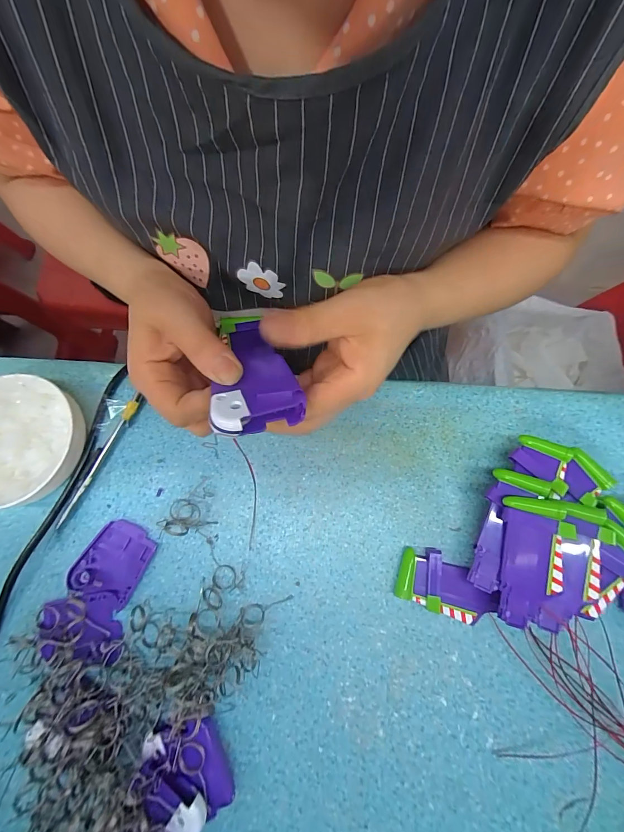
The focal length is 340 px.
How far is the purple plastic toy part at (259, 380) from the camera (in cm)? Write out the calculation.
Endpoints: (249, 317), (249, 434)
Physical span ~ 7.7 cm
Span in pixels = 434 - 317 = 117 px
Depth = focal length * physical span / span in pixels = 340 * 7.7 / 117 = 22.4 cm
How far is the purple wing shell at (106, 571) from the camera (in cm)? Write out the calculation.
Endpoints: (130, 521), (86, 601)
Physical span ~ 7.2 cm
Span in pixels = sqrt((130 - 86)**2 + (601 - 521)**2) = 91 px
Depth = focal length * physical span / span in pixels = 340 * 7.2 / 91 = 26.9 cm
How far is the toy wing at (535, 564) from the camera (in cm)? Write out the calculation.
Endpoints: (529, 497), (523, 627)
Physical span ~ 9.3 cm
Span in pixels = sqrt((529 - 523)**2 + (627 - 497)**2) = 130 px
Depth = focal length * physical span / span in pixels = 340 * 9.3 / 130 = 24.3 cm
